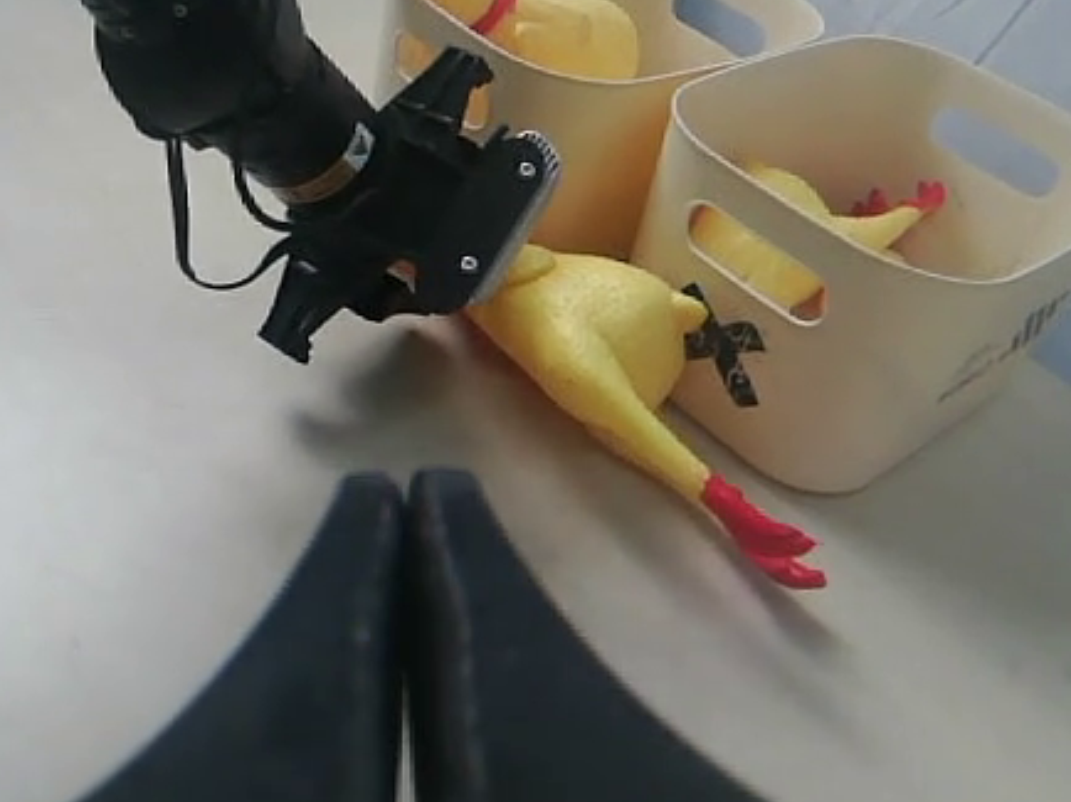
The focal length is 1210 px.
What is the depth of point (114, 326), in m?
0.598
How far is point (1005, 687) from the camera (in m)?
0.512
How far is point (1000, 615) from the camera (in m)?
0.544
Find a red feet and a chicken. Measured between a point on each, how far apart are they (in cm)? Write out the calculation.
Red feet: at (768, 544), depth ≈ 49.7 cm
Chicken: at (593, 329), depth ≈ 54.5 cm
Offset across the image ≈ 10.5 cm
Depth offset = 54.5 − 49.7 = 4.8 cm
Total distance = √(offset across the image² + depth offset²) = √(10.5² + 4.8²) = 11.5 cm
